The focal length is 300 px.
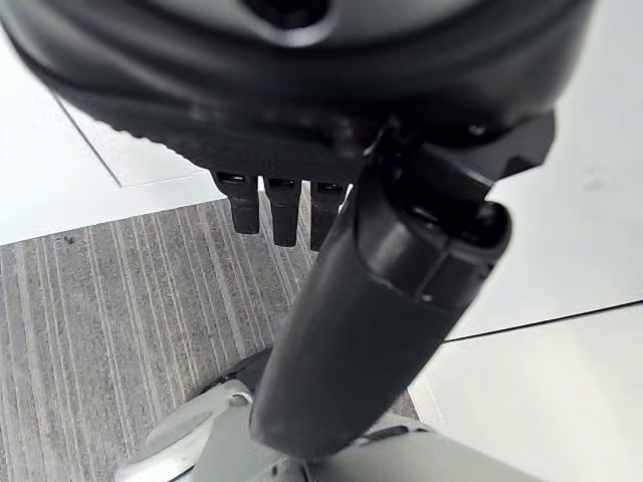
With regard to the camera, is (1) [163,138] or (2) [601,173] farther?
(2) [601,173]

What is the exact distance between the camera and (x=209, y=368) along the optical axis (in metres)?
0.536

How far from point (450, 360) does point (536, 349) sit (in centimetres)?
17.3

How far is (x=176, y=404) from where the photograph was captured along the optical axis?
1.678 ft

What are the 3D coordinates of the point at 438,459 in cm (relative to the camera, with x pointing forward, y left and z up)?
(8.4, -2.9, -5.6)

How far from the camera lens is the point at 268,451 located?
116 mm

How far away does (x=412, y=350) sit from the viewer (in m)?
0.060

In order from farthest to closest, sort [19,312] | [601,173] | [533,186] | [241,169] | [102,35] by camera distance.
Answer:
[19,312] > [533,186] > [601,173] > [241,169] > [102,35]

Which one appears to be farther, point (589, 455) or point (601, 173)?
point (589, 455)

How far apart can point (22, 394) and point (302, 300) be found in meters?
0.676

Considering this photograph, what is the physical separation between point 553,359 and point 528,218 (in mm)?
130

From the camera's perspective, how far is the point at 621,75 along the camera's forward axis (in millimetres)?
166

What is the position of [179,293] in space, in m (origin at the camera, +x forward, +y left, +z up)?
(0.564, 0.284, -0.074)

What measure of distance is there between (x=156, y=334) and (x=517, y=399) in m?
0.549

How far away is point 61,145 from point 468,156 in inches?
23.02

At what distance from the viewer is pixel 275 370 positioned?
0.077 m

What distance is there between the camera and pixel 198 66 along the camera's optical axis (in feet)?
0.152

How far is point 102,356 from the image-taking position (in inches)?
20.21

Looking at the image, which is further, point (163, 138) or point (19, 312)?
point (19, 312)

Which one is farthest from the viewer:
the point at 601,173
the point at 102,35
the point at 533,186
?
the point at 533,186

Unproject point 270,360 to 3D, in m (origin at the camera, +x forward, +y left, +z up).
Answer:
(0.082, 0.017, -0.029)

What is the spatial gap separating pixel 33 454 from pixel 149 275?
312 millimetres

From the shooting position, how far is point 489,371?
0.365m
